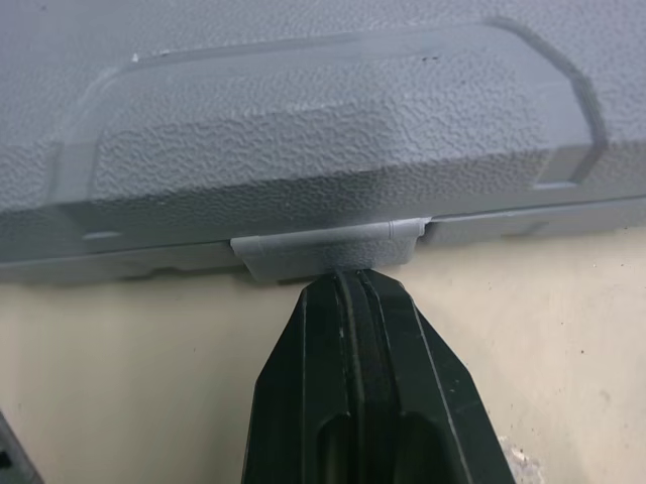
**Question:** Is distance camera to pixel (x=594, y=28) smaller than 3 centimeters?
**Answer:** no

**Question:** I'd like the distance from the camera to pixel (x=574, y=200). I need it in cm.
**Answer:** 7.5 centimeters

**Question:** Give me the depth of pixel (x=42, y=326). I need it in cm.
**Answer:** 10.3 centimeters

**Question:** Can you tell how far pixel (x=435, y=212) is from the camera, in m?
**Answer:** 0.073 meters

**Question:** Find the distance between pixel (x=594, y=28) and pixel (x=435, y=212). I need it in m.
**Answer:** 0.039 meters

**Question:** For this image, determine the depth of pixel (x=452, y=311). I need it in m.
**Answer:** 0.097 meters

